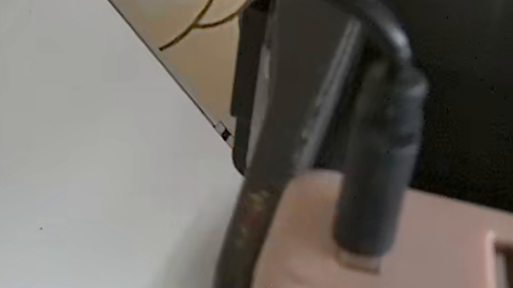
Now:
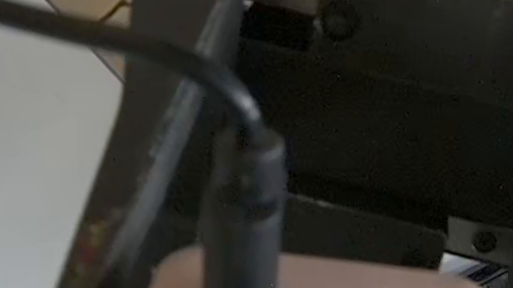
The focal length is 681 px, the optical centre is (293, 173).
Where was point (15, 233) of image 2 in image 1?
[88, 236]
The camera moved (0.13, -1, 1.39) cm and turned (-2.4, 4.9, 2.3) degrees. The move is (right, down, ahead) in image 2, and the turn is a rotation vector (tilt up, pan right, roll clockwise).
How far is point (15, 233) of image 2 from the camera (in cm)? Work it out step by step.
In image 1: (88, 236)
Lens distortion: small
Corrected for the turn = (88, 236) rotated by (2.4, -4.9, -2.3) degrees = (26, 218)
Parallax in y = 218 - 233 = -15 px
Pixels from centre = 218 - 173 = 45 px
Depth = (focal length × move down - pixels from centre × move ahead) / parallax = (681 × (-1) - 45 × 1.39) / (-15) = (-681 - 62.55) / (-15) = -743.55 / (-15) = 49.6 cm
